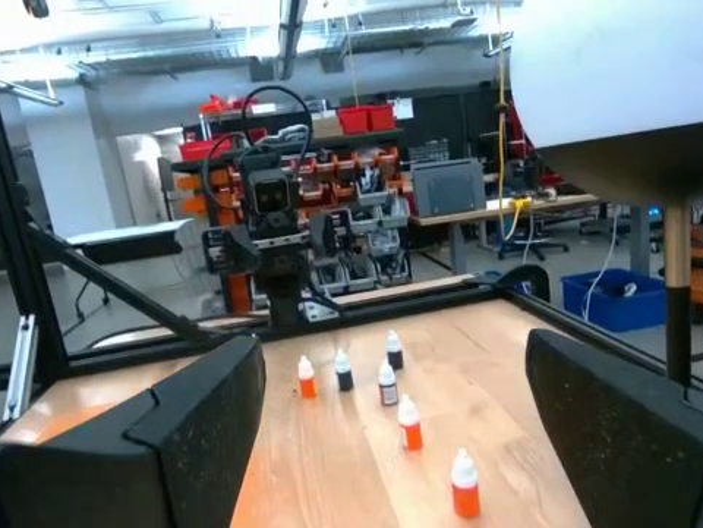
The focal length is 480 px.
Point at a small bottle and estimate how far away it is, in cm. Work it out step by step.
Pixel: (410, 423)
Opposite edges: (406, 394), (413, 450)
Apparent span = √((413 - 406)² + (450 - 394)²) = 56 px
True span ≈ 4.9 cm
Depth = focal length × true span / apparent span = 480 × 4.9 / 56 = 42.0 cm
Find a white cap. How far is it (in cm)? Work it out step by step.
Pixel: (465, 478)
Opposite edges: (465, 449), (465, 487)
Apparent span = 487 - 449 = 38 px
True span ≈ 2.6 cm
Depth = focal length × true span / apparent span = 480 × 2.6 / 38 = 32.8 cm
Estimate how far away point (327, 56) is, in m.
4.701
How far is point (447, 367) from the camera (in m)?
0.579
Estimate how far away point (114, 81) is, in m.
4.618
